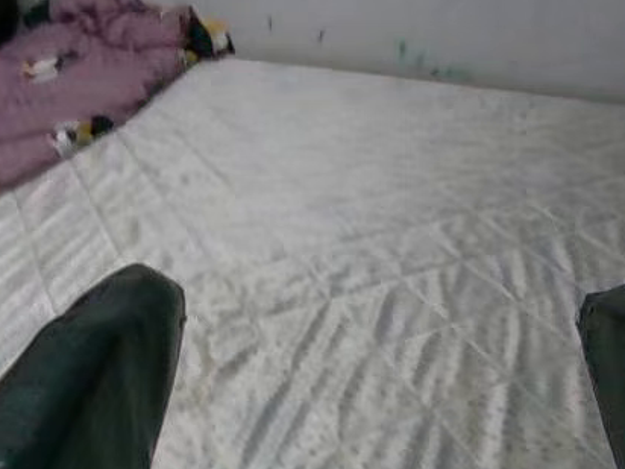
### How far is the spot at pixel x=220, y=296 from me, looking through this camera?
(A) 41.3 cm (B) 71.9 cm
(B)

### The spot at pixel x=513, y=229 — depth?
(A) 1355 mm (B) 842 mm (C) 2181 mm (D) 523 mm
(B)

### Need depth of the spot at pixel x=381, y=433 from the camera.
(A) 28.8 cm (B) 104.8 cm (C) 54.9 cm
(C)

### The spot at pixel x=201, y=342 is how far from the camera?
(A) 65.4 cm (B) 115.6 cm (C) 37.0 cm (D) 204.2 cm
(A)

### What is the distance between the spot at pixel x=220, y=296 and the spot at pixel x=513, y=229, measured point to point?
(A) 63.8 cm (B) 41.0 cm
(B)

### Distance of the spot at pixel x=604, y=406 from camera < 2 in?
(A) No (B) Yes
(A)

